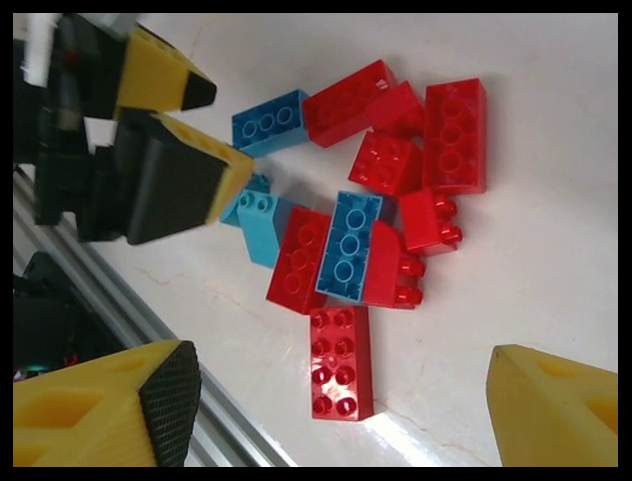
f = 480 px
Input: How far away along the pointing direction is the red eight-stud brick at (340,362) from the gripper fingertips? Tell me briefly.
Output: 13.4 centimeters from the fingertips.
